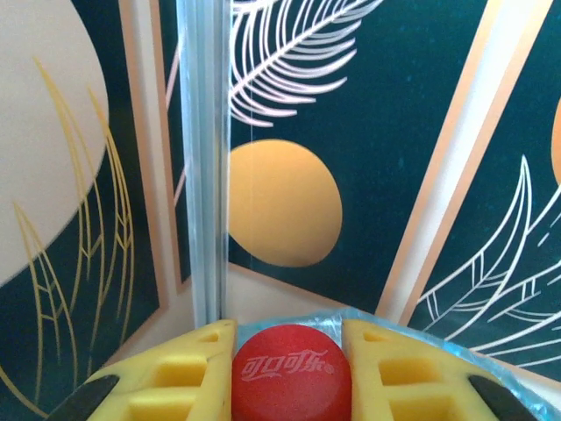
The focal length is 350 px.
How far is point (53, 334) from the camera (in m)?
0.29
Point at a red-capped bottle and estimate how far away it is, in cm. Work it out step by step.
Position in the image: (291, 375)
Edges: (233, 369), (349, 369)
Apparent size = 349 - 233 = 116 px
Physical size: about 2.3 cm
Depth = focal length * physical size / apparent size = 350 * 2.3 / 116 = 6.9 cm
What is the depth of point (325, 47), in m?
0.32
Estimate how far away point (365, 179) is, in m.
0.37
